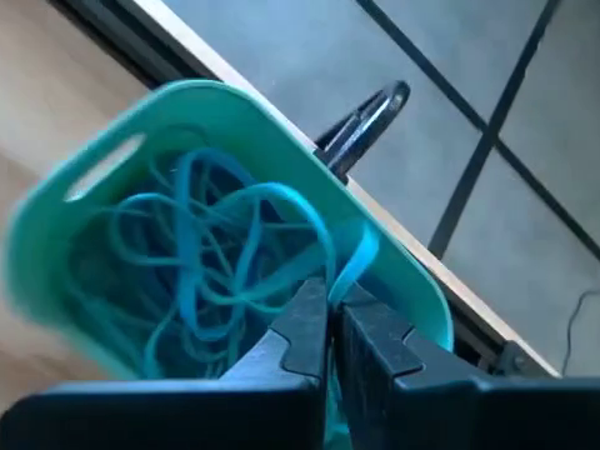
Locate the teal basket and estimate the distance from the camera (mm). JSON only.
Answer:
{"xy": [158, 106], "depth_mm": 139}

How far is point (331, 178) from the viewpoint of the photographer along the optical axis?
164 mm

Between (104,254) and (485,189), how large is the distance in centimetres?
168.6

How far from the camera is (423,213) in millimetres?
1439

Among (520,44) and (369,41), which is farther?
(520,44)

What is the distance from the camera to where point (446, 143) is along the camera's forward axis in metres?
1.577

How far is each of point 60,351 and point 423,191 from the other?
4.655 ft

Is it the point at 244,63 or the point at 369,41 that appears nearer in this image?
the point at 244,63

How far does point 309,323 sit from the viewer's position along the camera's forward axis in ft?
0.247

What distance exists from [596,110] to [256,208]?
8.704 feet

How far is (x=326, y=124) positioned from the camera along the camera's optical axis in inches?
52.20

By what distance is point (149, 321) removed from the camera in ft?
0.520

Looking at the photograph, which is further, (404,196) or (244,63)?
(404,196)

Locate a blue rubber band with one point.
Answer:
[353, 265]

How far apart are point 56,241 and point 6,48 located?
0.095 meters

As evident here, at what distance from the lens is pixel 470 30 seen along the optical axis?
5.950 feet

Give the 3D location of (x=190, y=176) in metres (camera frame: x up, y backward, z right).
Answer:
(0.020, -0.167, -0.045)

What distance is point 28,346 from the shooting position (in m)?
0.154

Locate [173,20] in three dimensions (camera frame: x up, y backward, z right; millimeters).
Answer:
(101, -199, -63)
